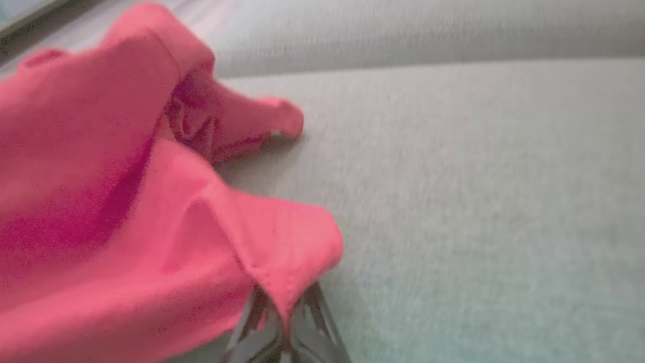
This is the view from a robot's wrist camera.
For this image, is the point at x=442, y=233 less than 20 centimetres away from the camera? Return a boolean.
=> True
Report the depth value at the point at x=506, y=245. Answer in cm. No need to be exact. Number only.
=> 15
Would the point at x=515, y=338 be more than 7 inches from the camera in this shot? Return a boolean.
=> False
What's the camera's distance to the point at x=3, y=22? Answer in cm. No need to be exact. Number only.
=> 194
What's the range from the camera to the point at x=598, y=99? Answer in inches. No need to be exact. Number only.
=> 9
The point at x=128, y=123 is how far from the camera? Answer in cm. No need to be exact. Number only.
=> 14
